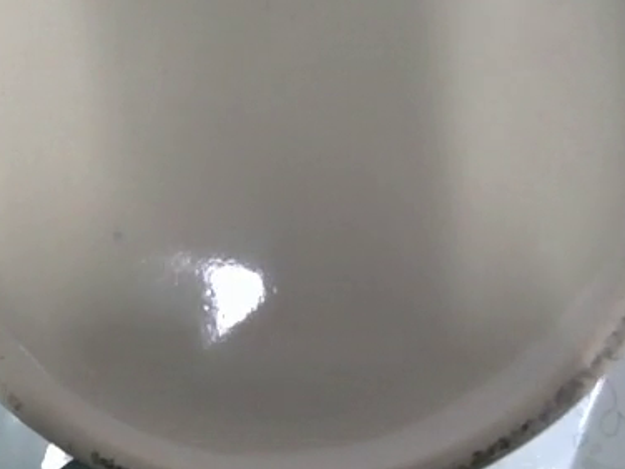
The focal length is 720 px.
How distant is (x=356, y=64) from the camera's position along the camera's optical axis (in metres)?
0.083

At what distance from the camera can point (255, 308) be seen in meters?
0.084

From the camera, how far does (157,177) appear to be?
0.085m

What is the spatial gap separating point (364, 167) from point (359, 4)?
0.70 inches

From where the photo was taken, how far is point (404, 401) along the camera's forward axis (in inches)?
3.26

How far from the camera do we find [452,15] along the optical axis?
3.23 inches

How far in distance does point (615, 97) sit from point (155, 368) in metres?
0.060

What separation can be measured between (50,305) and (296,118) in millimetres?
37

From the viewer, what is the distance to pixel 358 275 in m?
0.084

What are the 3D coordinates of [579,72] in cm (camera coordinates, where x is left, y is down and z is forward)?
(-2.9, -1.8, 8.2)

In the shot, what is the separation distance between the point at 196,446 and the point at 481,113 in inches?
1.95

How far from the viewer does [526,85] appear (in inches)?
3.25

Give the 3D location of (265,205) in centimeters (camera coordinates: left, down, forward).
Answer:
(0.6, -0.3, 8.4)

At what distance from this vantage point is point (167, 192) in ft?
0.278

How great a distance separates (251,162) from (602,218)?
4.0 cm

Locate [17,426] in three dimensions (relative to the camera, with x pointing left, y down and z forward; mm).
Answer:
(90, 58, 210)

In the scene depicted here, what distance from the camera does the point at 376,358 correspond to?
0.084 meters

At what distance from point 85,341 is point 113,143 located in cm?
2.4
